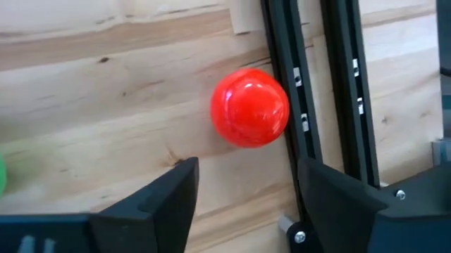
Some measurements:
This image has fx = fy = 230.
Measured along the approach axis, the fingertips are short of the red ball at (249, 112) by 0.05 m.
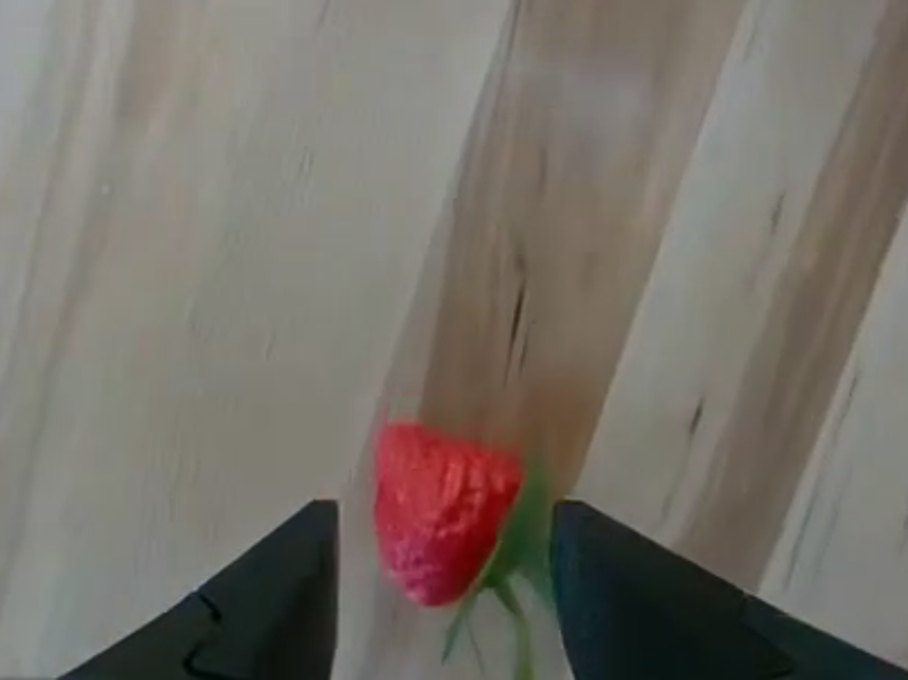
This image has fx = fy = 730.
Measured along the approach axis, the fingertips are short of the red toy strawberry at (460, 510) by 0.03 m.
